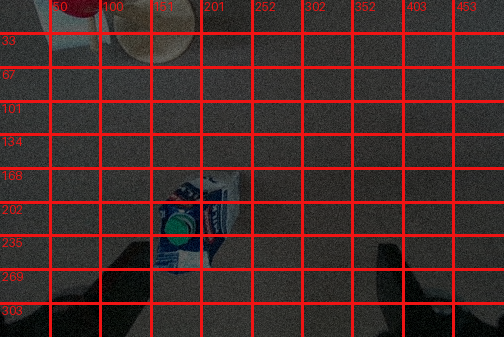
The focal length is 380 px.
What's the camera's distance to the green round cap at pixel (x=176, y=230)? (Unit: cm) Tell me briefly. Looking through the camera, the green round cap at pixel (x=176, y=230) is about 43 cm away.
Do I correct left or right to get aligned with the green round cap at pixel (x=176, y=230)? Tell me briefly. Relative to my fingers, the green round cap at pixel (x=176, y=230) is on my left.
